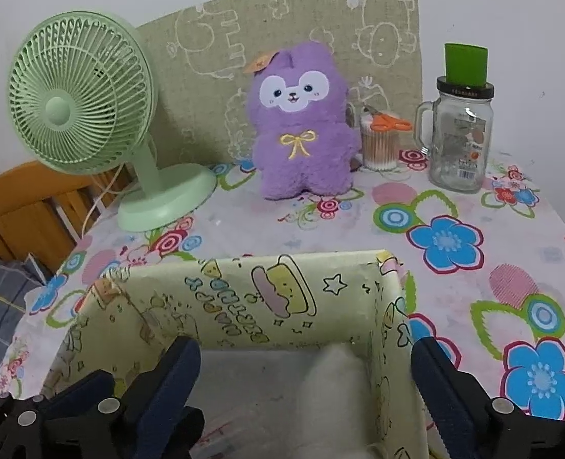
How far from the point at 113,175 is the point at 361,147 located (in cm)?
46.5

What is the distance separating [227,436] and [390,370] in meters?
0.13

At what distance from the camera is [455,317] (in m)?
0.22

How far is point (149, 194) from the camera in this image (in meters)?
0.46

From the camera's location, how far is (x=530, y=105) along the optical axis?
1.246 ft

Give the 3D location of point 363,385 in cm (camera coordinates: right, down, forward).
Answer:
(5.1, 10.0, 18.0)

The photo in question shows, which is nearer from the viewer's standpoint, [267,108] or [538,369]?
[538,369]

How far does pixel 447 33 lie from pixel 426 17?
0.130ft

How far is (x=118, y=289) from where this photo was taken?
0.20 metres

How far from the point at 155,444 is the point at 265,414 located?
0.450 ft

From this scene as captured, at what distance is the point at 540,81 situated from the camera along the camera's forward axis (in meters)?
0.35

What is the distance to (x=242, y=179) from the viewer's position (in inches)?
19.07

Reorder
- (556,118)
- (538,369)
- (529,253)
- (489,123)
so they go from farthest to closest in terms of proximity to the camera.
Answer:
(556,118)
(489,123)
(529,253)
(538,369)

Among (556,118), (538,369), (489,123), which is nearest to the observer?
(538,369)

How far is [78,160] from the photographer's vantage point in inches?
12.76

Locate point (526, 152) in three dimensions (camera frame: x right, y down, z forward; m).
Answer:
(0.433, -0.151, 0.429)

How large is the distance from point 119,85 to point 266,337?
0.29 meters

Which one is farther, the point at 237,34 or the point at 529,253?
the point at 237,34

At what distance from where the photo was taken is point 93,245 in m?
0.43

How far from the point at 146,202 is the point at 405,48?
1.471ft

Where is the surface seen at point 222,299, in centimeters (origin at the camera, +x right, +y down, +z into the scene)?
(-3.8, 4.4, 19.3)

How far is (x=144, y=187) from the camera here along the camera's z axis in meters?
0.45

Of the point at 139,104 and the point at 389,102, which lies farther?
the point at 389,102
